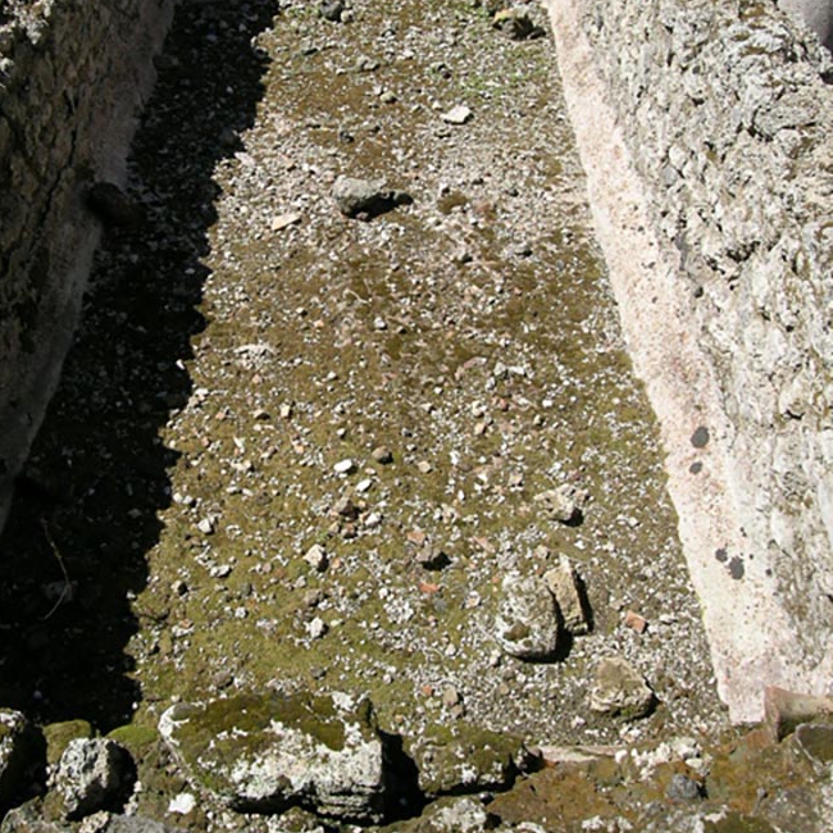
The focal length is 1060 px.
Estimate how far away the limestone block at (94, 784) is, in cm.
118.0
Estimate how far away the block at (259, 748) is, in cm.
118.0
